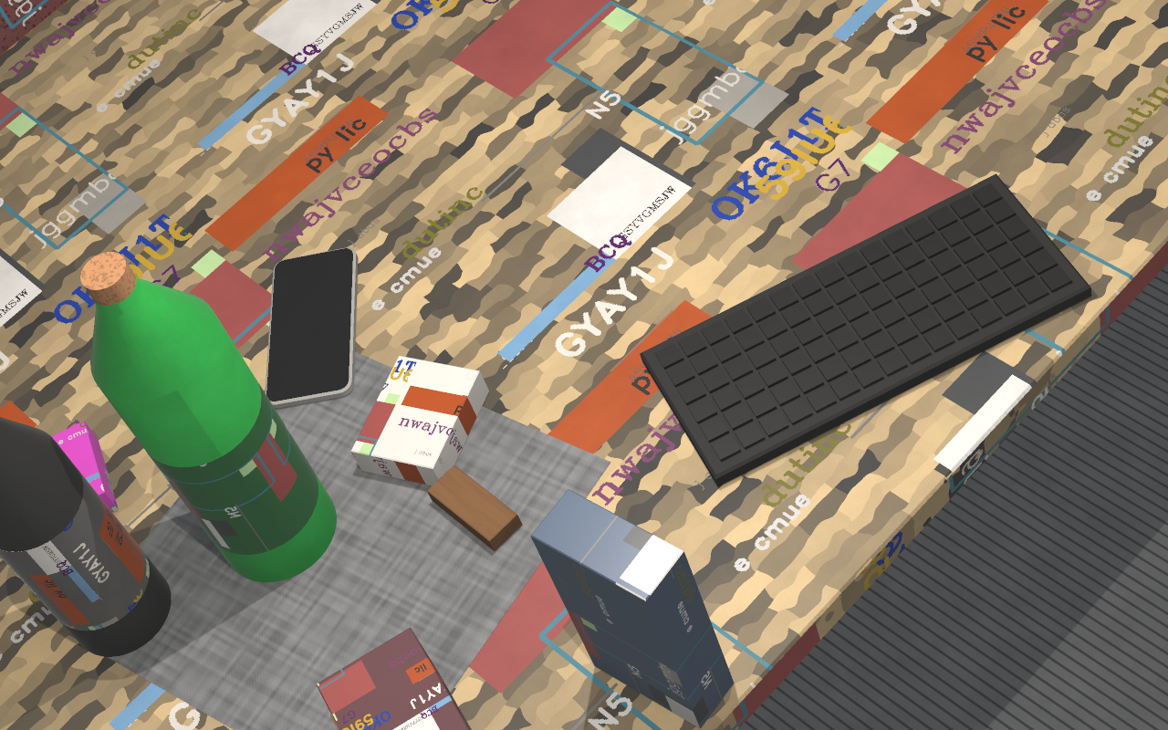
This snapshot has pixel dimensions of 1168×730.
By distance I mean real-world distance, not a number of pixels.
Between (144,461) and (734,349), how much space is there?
1.530 feet

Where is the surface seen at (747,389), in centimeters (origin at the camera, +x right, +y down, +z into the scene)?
(11.7, 1.7, 142.8)

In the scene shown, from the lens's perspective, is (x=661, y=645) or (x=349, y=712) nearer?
(x=661, y=645)

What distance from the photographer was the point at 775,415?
1.409 metres

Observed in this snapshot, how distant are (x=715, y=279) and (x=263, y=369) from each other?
0.363 m

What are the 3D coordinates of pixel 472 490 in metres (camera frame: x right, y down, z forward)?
(-0.080, 0.090, 1.434)

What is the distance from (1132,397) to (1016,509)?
189 millimetres

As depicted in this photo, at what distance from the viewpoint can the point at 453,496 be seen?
4.706ft

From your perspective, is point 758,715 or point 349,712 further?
point 758,715

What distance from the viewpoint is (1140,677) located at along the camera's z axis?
2000 mm

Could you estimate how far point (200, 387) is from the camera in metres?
1.275

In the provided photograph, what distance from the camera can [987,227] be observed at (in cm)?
146.4

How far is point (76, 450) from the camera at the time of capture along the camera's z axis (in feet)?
5.020

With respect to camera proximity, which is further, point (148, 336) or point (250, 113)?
point (250, 113)

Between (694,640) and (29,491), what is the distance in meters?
0.441

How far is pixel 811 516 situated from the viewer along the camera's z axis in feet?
4.505

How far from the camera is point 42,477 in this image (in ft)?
4.259
